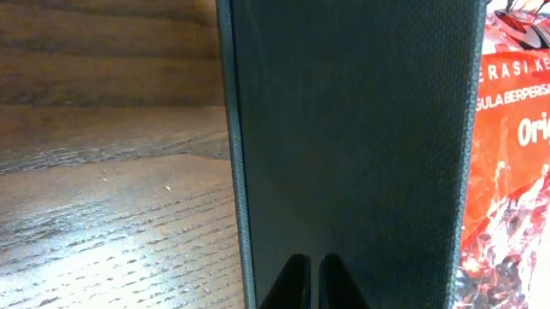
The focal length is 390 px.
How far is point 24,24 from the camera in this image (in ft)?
0.30

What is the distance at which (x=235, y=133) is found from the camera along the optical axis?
12.3 centimetres

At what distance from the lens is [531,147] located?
92mm

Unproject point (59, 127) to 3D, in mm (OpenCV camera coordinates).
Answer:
(-52, -7, 100)

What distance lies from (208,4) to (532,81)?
0.290ft

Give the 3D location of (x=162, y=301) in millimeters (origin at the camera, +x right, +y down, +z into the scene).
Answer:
(-35, 46, 129)

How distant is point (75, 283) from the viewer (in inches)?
4.46

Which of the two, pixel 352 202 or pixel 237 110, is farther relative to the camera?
pixel 237 110

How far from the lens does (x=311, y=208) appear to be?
10.1cm

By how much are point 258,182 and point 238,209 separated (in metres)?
0.02

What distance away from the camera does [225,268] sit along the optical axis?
139 millimetres

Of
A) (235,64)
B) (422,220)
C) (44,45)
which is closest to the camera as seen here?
(422,220)

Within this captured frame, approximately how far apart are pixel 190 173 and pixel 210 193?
0.034 feet

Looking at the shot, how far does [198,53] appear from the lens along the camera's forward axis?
0.11m

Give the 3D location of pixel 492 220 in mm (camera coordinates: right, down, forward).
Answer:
(52, 16, 90)

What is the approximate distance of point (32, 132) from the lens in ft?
0.32

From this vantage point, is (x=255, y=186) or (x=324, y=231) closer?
(x=324, y=231)

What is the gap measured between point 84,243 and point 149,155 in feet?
0.09

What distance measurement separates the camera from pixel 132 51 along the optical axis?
0.10m

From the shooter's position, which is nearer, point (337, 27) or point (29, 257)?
point (337, 27)

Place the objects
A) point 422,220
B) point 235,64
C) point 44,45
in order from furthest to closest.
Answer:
point 235,64
point 44,45
point 422,220
